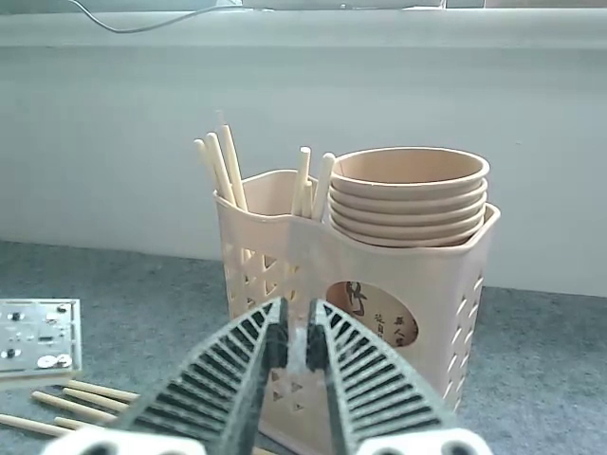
**Question:** From where the camera stands, is the point at (331, 328) or the point at (432, 236) closer?
**Answer:** The point at (331, 328).

**Question:** How far from the camera would you say the point at (550, 191) is, in inches? No need to be exact.
**Answer:** 17in.

**Question:** What depth does the camera see the point at (353, 417) at, in inches? No need to be exact.
**Answer:** 3in.

